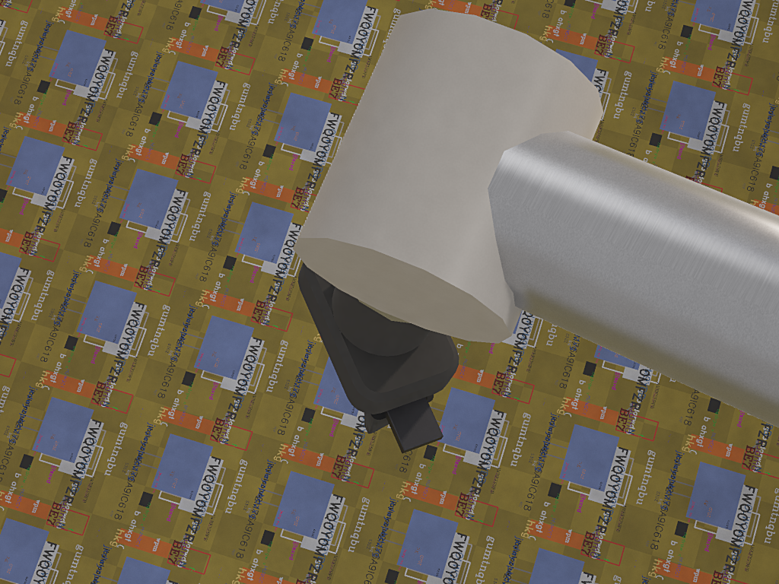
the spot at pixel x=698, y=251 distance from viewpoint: 0.57 m
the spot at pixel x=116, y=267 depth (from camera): 1.94 m
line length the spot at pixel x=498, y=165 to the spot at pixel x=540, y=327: 1.30 m
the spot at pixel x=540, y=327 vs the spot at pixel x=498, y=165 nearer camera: the spot at pixel x=498, y=165
